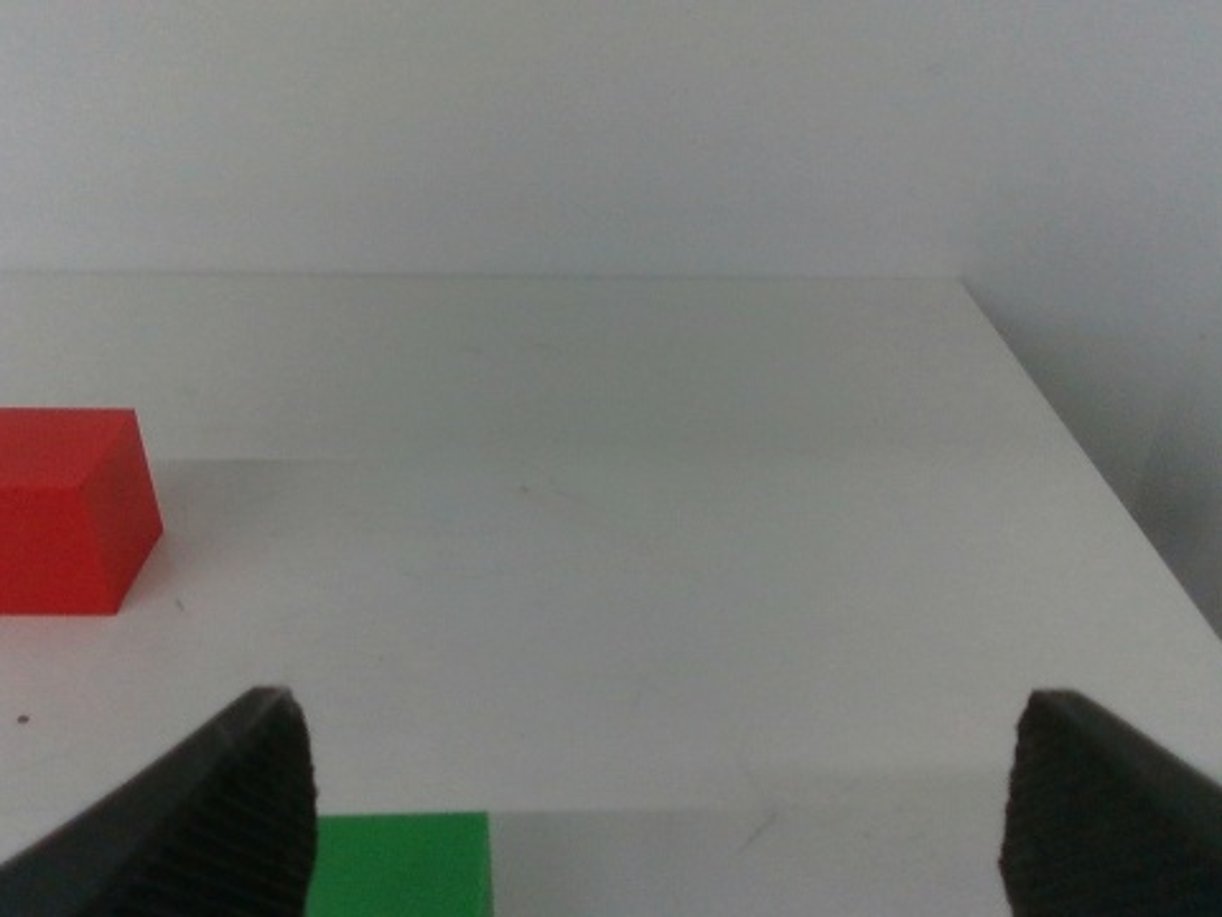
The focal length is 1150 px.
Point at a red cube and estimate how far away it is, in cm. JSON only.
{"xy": [36, 510], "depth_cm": 36.0}
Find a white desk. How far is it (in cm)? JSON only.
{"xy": [632, 510], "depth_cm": 43.4}
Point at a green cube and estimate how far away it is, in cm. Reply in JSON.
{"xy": [398, 862], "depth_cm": 23.0}
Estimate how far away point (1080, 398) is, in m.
0.68
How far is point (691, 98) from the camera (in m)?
0.58
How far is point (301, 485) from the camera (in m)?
0.45
